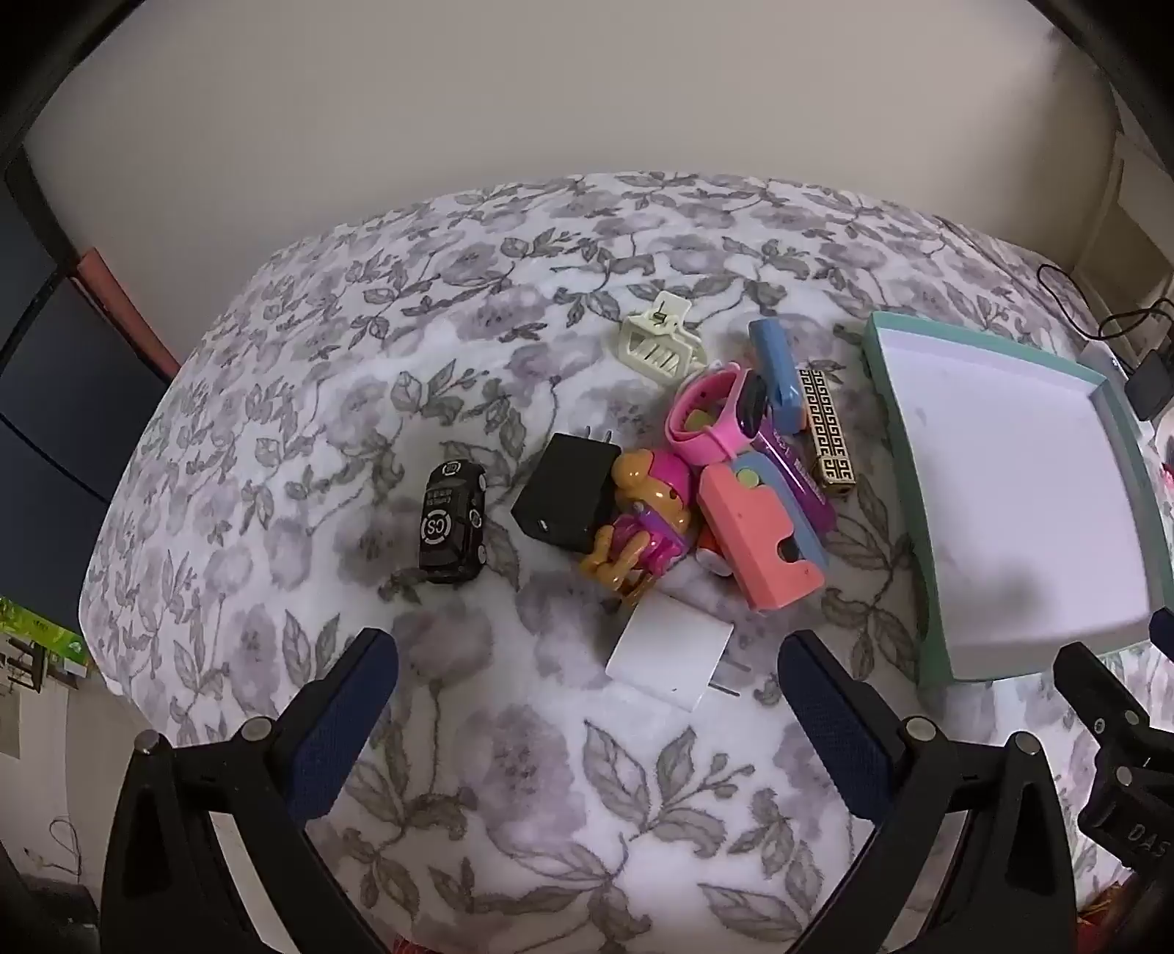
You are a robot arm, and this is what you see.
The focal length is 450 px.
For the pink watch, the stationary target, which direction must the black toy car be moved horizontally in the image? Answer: Right.
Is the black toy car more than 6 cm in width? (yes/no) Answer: No.
